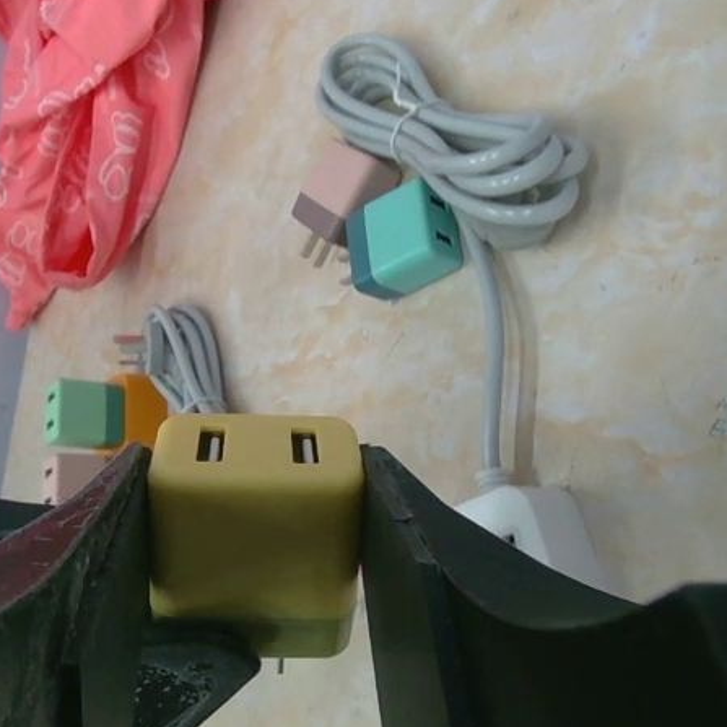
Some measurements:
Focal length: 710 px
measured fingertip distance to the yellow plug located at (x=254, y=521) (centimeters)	2.4
